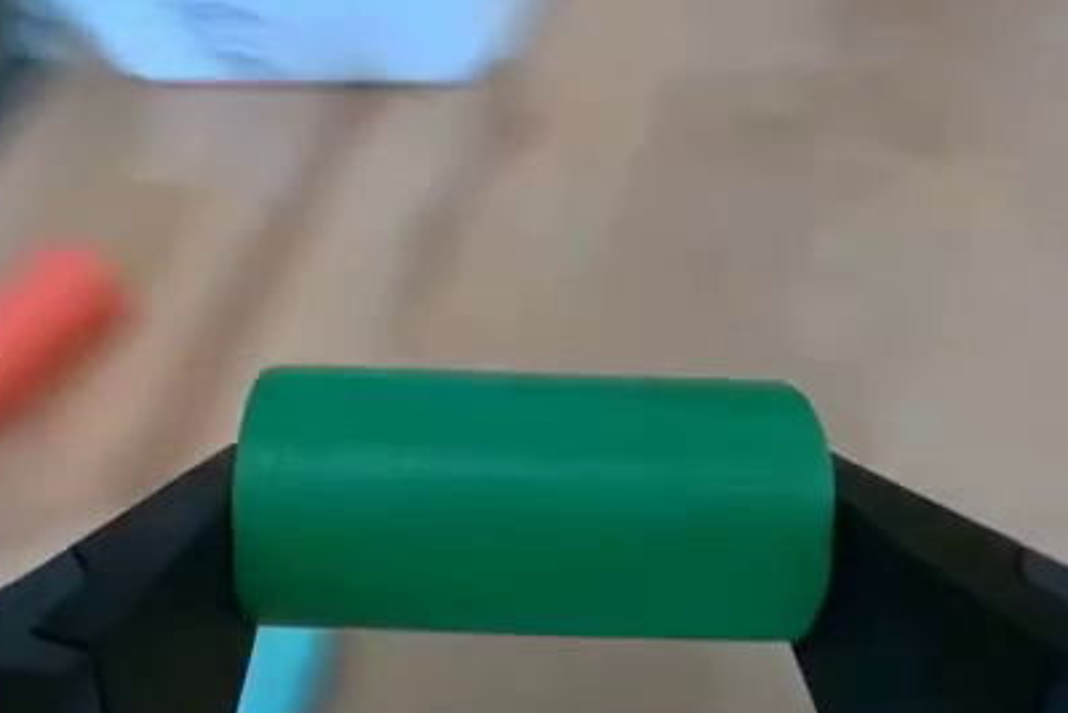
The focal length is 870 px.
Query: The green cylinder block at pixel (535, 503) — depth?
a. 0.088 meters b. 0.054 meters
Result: a
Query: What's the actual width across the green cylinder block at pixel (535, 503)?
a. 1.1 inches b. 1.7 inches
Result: a
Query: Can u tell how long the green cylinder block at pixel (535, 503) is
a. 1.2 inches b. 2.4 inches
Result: b
